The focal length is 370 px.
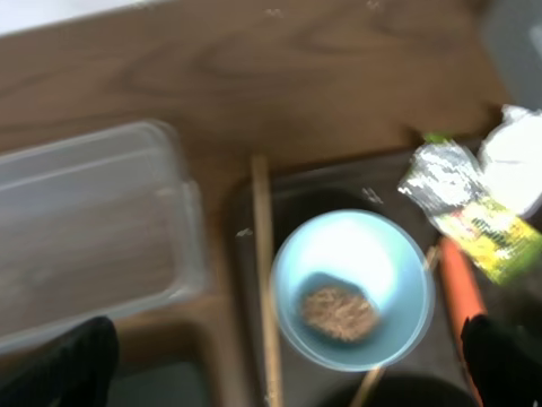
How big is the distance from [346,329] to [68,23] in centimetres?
44.6

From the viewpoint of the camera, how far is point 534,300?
0.31m

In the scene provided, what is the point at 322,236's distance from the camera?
312 millimetres

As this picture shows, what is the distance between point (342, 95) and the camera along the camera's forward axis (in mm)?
383

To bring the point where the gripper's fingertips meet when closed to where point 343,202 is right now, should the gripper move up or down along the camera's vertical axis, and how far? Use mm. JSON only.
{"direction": "up", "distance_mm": 34}

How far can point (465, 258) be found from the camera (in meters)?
0.32

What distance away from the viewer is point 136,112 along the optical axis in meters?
0.39

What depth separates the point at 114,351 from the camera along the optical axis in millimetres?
97

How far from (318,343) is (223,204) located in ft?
0.51

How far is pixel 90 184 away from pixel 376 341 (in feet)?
0.92

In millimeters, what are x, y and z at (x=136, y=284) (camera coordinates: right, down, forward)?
(-122, 73, 338)

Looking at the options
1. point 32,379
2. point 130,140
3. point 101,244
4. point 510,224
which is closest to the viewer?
point 32,379

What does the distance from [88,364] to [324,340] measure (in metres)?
0.23

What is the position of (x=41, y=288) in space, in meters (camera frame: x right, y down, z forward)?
(-0.208, 0.078, 0.343)

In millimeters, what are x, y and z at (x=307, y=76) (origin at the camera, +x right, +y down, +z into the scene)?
(40, -136, 392)

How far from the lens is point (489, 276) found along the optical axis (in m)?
0.32

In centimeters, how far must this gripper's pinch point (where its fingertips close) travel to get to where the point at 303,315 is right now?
20.8

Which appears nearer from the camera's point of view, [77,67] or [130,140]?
[130,140]

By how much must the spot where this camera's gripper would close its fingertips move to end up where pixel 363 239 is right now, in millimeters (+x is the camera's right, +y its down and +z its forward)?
(74, -3, 215)

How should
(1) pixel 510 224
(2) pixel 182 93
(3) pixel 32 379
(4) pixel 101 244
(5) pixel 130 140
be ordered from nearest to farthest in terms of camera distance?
(3) pixel 32 379
(5) pixel 130 140
(1) pixel 510 224
(4) pixel 101 244
(2) pixel 182 93

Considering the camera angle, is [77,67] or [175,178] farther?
[77,67]

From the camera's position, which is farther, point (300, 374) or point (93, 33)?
point (93, 33)

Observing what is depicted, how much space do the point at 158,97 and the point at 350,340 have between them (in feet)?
1.00

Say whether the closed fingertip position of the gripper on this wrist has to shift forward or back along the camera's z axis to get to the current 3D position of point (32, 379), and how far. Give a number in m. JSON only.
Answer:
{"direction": "back", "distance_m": 0.027}

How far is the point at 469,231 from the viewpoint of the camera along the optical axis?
0.31 meters

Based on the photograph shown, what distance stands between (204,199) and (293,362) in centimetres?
16.7

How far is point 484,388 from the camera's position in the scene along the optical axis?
84mm
